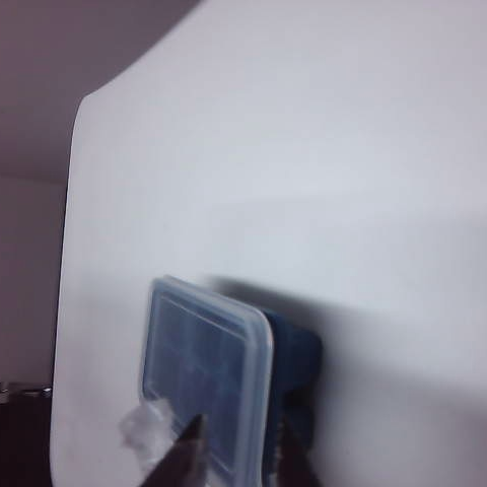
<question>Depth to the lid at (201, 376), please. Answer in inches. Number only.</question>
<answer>8.0</answer>
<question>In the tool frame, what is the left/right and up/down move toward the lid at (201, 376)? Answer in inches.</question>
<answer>left 1.1; down 3.0</answer>
